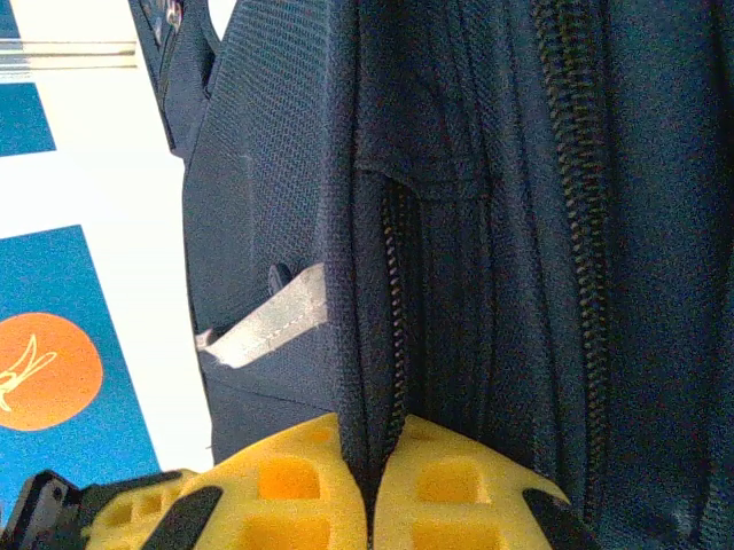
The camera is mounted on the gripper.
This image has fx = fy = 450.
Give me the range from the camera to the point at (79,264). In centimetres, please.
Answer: Roughly 65.4 cm.
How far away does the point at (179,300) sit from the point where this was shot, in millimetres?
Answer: That's 720 mm.
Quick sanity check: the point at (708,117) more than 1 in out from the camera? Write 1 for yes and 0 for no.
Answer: 1
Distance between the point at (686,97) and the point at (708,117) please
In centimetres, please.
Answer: Around 0.4 cm, point to point.
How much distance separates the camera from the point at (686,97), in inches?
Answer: Around 2.4 in.
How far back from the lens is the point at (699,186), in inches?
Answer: I'd estimate 2.5 in.
